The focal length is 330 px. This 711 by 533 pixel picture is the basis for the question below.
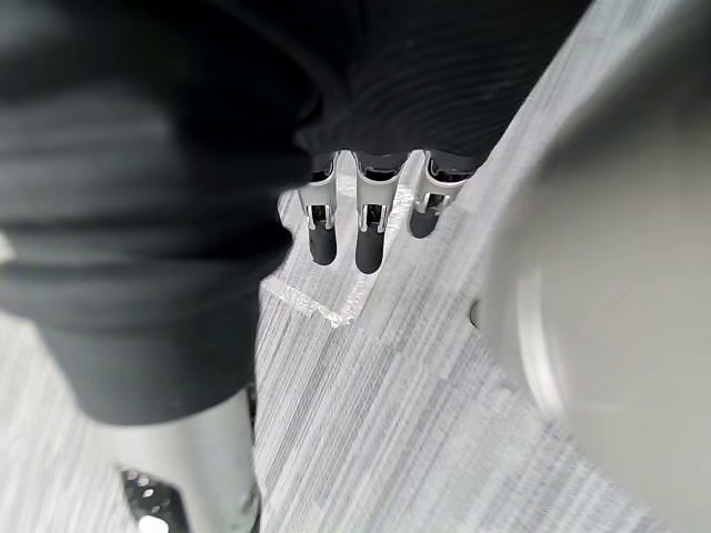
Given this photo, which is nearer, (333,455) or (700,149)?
(700,149)

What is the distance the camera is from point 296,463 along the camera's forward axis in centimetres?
72.4

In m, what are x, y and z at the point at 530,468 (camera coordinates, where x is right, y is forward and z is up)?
(0.279, 0.506, -0.283)

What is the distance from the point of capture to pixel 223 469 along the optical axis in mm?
64

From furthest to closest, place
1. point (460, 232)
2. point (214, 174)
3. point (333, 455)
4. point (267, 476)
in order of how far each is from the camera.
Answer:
point (267, 476)
point (333, 455)
point (460, 232)
point (214, 174)

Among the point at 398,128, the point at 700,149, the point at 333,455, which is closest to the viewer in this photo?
the point at 398,128

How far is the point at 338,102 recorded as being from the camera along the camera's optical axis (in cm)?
6.2

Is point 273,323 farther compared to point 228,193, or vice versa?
point 273,323

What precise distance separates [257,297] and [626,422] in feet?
0.506

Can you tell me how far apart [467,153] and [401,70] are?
0.043 meters

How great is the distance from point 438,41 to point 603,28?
65.4 cm

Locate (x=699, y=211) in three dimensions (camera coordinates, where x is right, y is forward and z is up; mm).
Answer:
(111, 103, 22)

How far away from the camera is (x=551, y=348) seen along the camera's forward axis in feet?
0.538

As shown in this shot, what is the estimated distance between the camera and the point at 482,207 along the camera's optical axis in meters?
0.556

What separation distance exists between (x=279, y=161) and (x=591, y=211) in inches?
5.65

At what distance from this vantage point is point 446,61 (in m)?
0.061

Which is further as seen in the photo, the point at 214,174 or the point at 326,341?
the point at 326,341

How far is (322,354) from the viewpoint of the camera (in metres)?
0.703

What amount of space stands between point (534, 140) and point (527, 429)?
44.7 centimetres

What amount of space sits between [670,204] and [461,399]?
1.656 ft

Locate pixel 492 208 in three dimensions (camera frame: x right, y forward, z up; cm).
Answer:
(24.1, 54.9, 11.9)

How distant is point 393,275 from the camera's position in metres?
0.629

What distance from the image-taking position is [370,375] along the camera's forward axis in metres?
0.643
